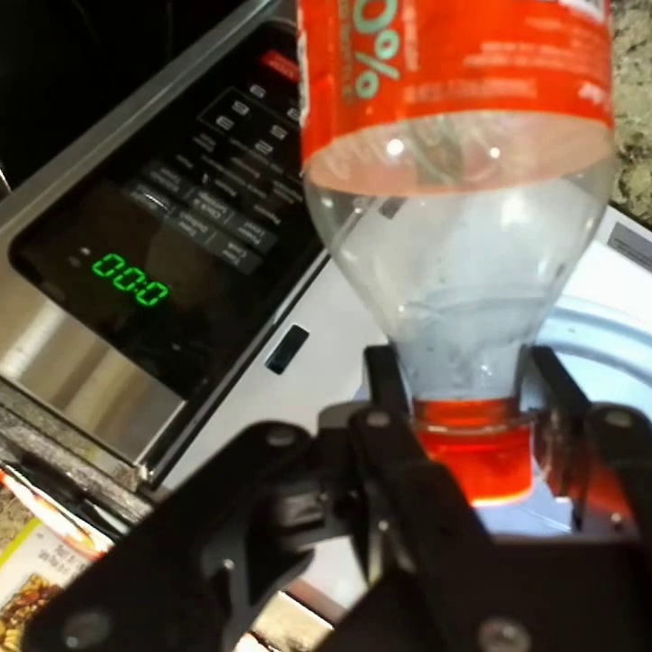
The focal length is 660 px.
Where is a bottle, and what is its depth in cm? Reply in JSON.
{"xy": [458, 111], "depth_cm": 13.5}
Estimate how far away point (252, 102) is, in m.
0.291
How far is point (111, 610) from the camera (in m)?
0.081
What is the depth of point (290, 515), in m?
0.116
